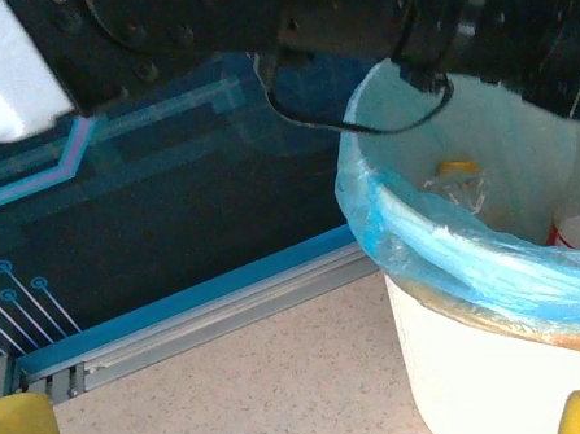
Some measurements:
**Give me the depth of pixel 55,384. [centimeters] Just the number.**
60.5

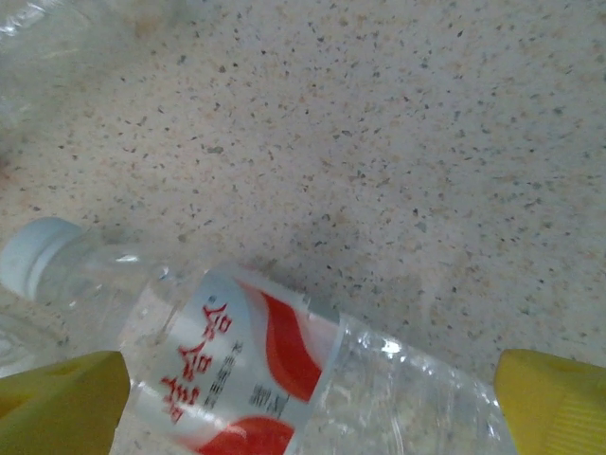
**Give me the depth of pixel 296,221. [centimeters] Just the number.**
17.1

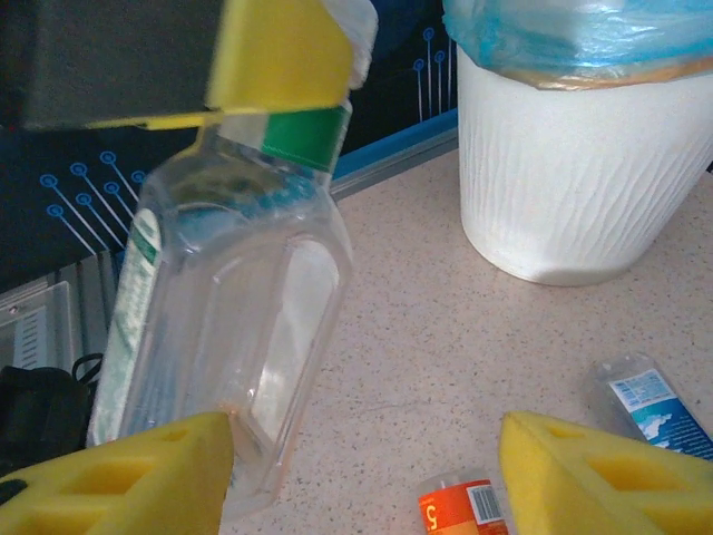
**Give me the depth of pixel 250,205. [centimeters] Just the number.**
11.6

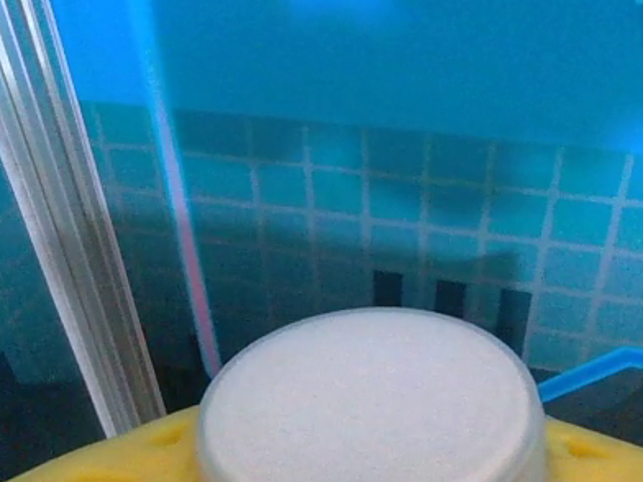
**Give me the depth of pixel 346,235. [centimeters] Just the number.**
42.5

